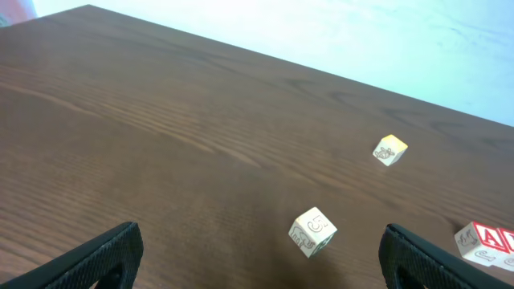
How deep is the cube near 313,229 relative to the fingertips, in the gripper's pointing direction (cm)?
11.0 cm
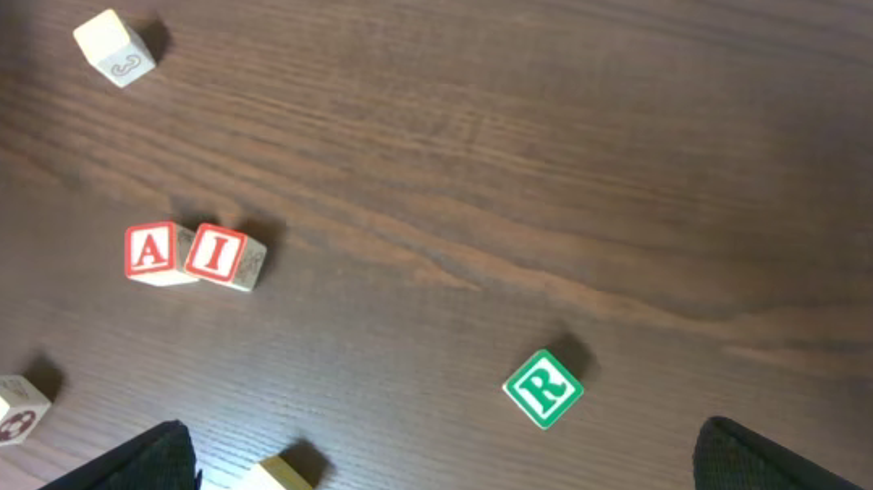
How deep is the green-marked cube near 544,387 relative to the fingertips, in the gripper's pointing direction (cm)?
14.7 cm
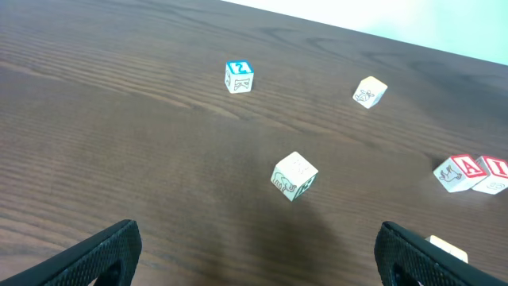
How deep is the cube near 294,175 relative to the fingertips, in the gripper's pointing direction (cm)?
12.7 cm
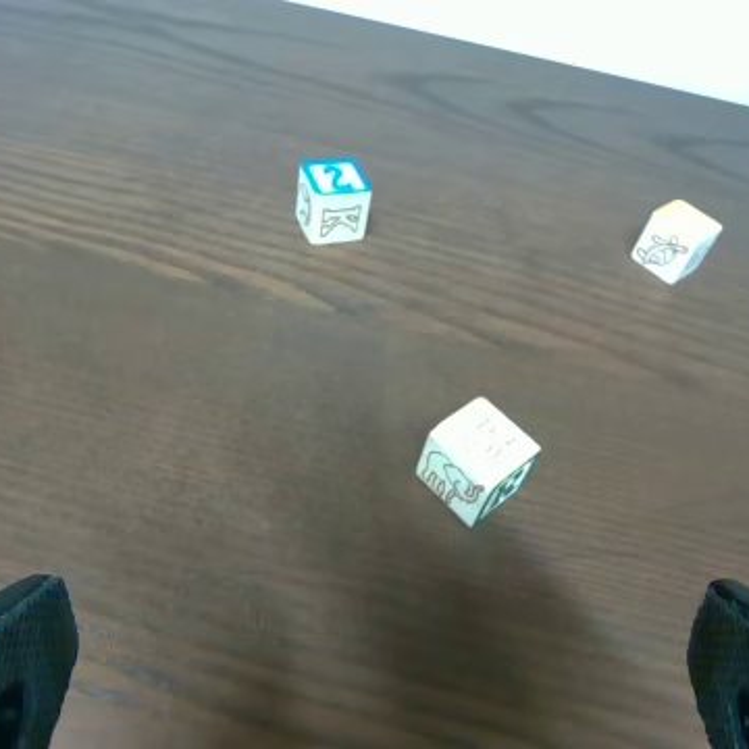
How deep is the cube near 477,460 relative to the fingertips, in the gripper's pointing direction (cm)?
12.7 cm
